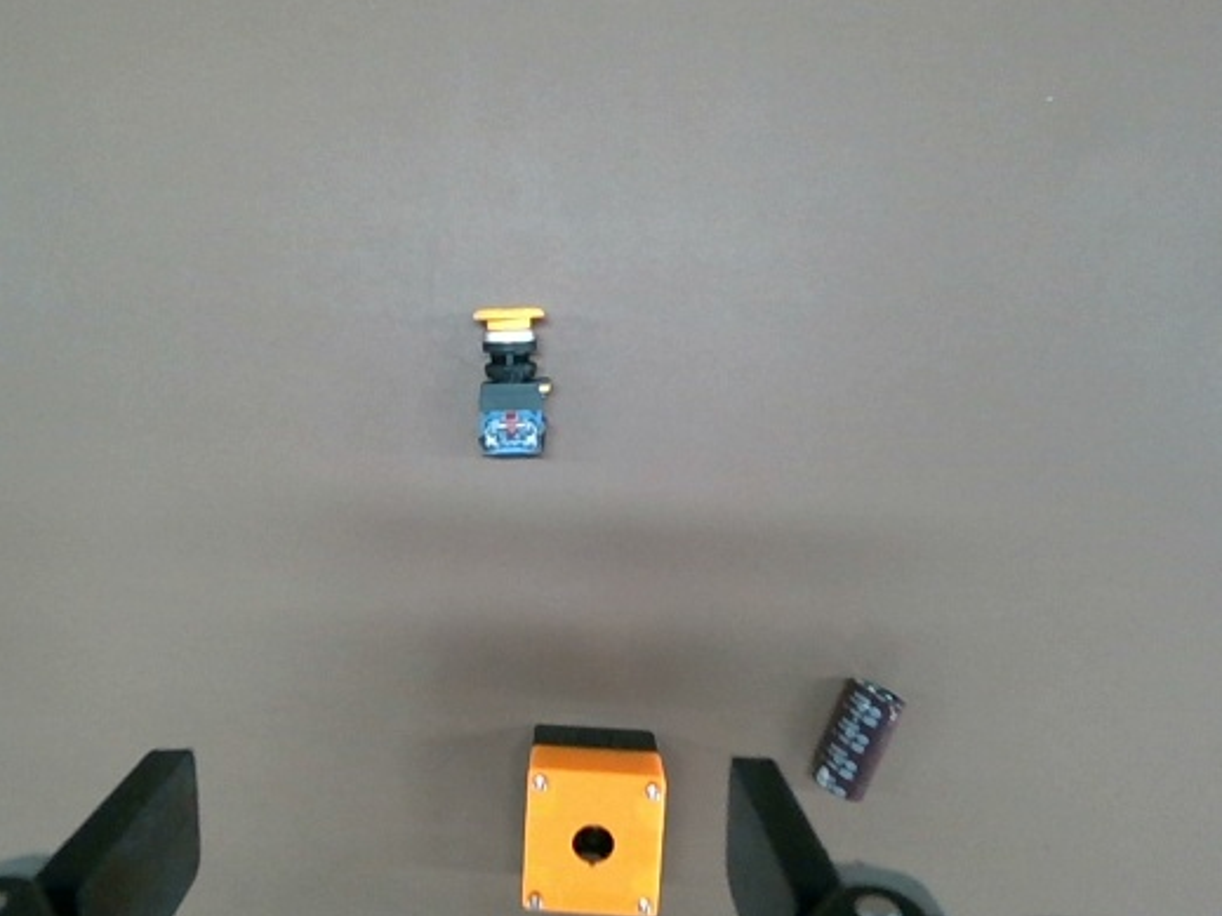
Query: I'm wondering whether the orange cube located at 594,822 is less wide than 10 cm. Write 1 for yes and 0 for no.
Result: 1
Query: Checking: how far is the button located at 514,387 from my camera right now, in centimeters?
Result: About 49.1 cm.
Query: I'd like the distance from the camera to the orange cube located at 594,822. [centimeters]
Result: About 47.3 cm.
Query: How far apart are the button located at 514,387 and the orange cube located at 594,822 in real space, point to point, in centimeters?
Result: About 23.3 cm.
